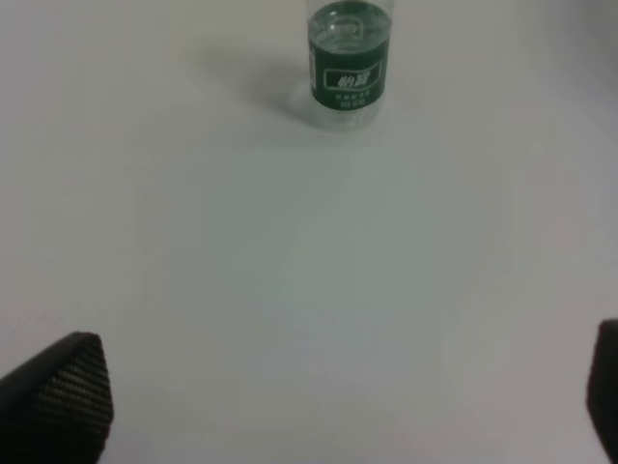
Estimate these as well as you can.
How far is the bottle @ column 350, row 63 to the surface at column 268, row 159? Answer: 9.6 centimetres
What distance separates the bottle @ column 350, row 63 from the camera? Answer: 41.1 centimetres
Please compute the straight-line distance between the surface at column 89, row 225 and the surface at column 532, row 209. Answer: 31.3 centimetres
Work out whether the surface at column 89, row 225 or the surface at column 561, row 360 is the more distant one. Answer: the surface at column 89, row 225
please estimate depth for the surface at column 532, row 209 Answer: 42.1 centimetres
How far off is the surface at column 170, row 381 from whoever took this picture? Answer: 33.9 centimetres
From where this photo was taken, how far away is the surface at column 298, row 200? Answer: 42.7 centimetres
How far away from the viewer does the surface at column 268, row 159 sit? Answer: 45.3 centimetres
